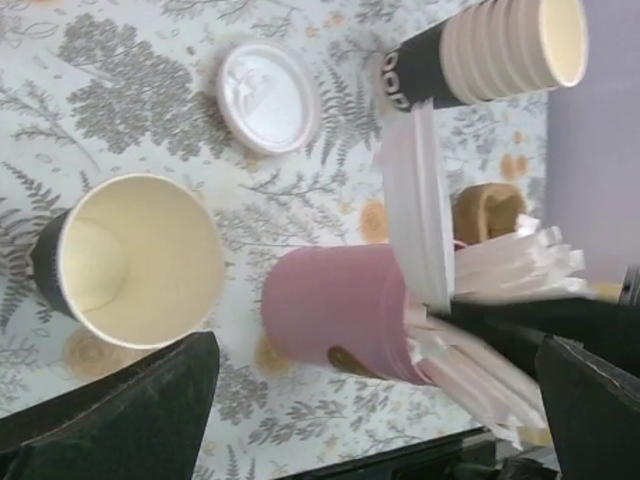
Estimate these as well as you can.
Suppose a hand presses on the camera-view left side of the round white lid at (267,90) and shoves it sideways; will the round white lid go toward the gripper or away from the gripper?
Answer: toward the gripper
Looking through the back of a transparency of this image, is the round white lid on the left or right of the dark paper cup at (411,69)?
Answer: right
